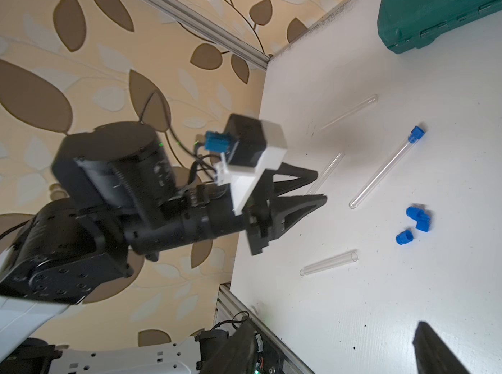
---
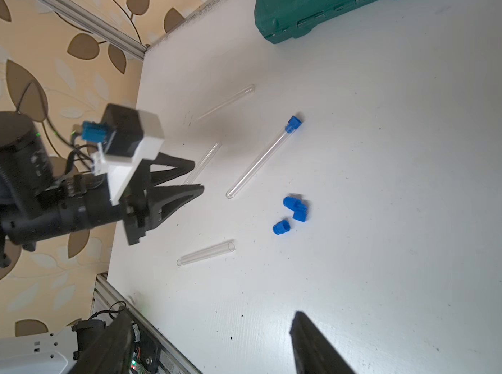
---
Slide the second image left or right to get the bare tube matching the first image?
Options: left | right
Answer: right
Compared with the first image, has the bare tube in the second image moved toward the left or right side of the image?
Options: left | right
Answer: left
